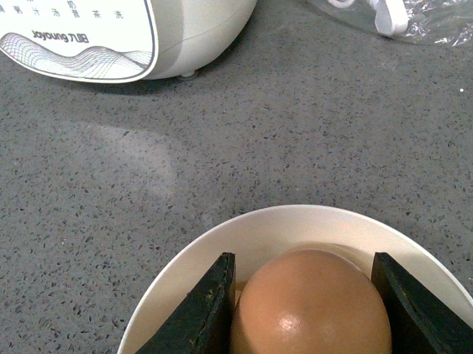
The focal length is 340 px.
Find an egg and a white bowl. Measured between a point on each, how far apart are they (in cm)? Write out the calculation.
Egg: at (311, 325), depth ≈ 7.1 cm
White bowl: at (260, 235), depth ≈ 13.3 cm
Difference in the image plane ≈ 1.7 cm
Depth difference = 13.3 − 7.1 = 6.2 cm
Total distance = √(difference in the image plane² + depth difference²) = √(1.7² + 6.2²) = 6.4 cm
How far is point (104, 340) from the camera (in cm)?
15.2
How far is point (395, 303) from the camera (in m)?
0.081
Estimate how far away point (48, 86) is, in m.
0.292
